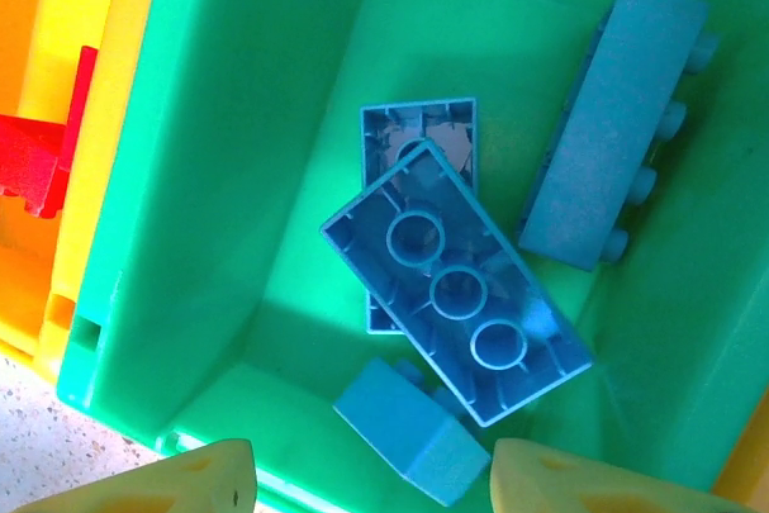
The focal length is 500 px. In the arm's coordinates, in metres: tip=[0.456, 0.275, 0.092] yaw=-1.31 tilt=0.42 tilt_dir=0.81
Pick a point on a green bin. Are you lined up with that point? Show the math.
Green bin: pixel (218, 324)
Going straight down, the gripper lands at: (412, 380)
Gap right in the picture: about -0.057 m
Gap up in the picture: about 0.015 m
Picture right, in the arm's axes = (cos(yaw), sin(yaw)) = (cos(-1.31), sin(-1.31)) = (0.258, -0.966)
Picture up, in the arm's axes = (-sin(yaw), cos(yaw)) = (0.966, 0.258)
Move = gap right * picture right + gap up * picture up = -0.057 * (0.258, -0.966) + 0.015 * (0.966, 0.258) = (0.000, 0.059) m
Goal = tip + move = (0.456, 0.275) + (0.000, 0.059) = (0.456, 0.334) m
Distance to move = sqrt(0.000^2 + 0.059^2) = 0.059 m
Lined up (within 0.02 m)? 0.059 >= 0.02, so no
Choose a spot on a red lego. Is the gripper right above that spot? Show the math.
Red lego: pixel (24, 156)
Going straight down, the gripper lands at: (412, 380)
Gap right in the picture: about -0.126 m
Gap up in the picture: about 0.068 m
Picture right, in the arm's axes = (cos(yaw), sin(yaw)) = (cos(-1.31), sin(-1.31)) = (0.258, -0.966)
Picture up, in the arm's axes = (-sin(yaw), cos(yaw)) = (0.966, 0.258)
Move = gap right * picture right + gap up * picture up = -0.126 * (0.258, -0.966) + 0.068 * (0.966, 0.258) = (0.033, 0.139) m
Goal = tip + move = (0.456, 0.275) + (0.033, 0.139) = (0.489, 0.414) m
Distance to move = sqrt(0.033^2 + 0.139^2) = 0.143 m
Lined up (within 0.02 m)? 0.143 >= 0.02, so no
